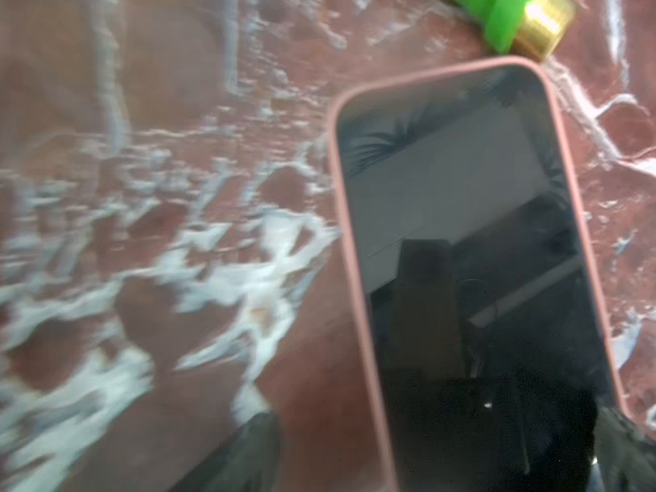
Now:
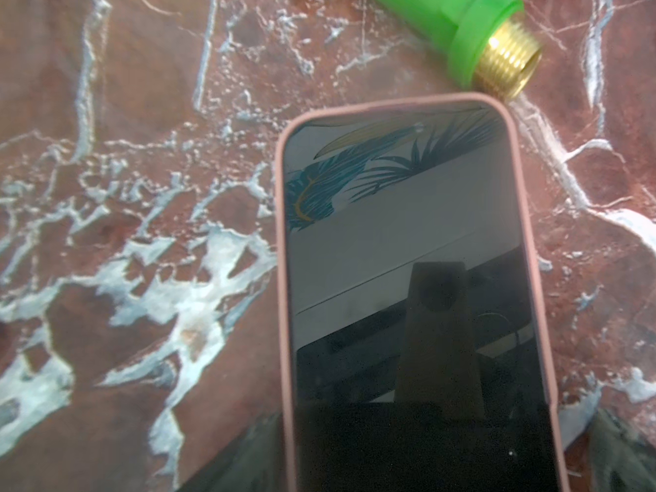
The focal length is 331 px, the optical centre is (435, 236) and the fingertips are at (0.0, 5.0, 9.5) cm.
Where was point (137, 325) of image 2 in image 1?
[205, 310]
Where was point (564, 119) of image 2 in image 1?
[591, 77]
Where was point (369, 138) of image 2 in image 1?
[415, 108]
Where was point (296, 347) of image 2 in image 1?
[369, 311]
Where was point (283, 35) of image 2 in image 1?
[310, 10]
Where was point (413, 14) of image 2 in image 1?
out of view
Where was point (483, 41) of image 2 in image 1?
[524, 5]
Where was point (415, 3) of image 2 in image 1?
out of view
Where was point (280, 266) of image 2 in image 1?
[345, 239]
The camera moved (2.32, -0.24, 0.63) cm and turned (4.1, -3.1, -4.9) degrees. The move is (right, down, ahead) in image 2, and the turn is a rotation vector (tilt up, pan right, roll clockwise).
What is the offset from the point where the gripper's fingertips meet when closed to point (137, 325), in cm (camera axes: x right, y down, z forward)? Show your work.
Same point in image 1: (205, 310)
Lens distortion: small
With the camera's turn undone = (205, 310) rotated by (-4.1, 3.1, 4.9) degrees = (221, 313)
Shift in x = 221 - 137 = 84 px
Pixels from centre = 221 - 435 = -214 px
Depth = (focal length × move right - pixels from centre × move ahead) / shift = (331 × 2.32 - (-214) × 0.63) / 84 = (767.92 - (-134.82)) / 84 = 902.74 / 84 = 10.7 cm
Right of the camera ≈ -9.7 cm
Down from the camera ≈ 2.7 cm
From the fingertips = (right, down, depth) - fingertips = (-9.7, 2.7, 10.7) - (0.0, 5.0, 9.5) = (-9.7, -2.3, 1.2) cm
Is that point where the fingertips would close? no
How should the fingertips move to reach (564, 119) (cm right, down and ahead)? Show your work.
Same point in image 1: (591, 77)
Lens distortion: small
With the camera's turn undone = (591, 77) rotated by (-4.1, 3.1, 4.9) degrees = (621, 116)
Shift in x = 621 - 564 = 57 px
Pixels from centre = 621 - 435 = 186 px
Depth = (focal length × move right - pixels from centre × move ahead) / shift = (331 × 2.32 - 186 × 0.63) / 57 = (767.92 - 117.18) / 57 = 650.74 / 57 = 11.4 cm
Right of the camera ≈ 4.4 cm
Down from the camera ≈ -3.8 cm
From the fingertips = (right, down, depth) - fingertips = (4.4, -3.8, 11.4) - (0.0, 5.0, 9.5) = (4.4, -8.8, 1.9) cm
Is that point where the fingertips would close? no
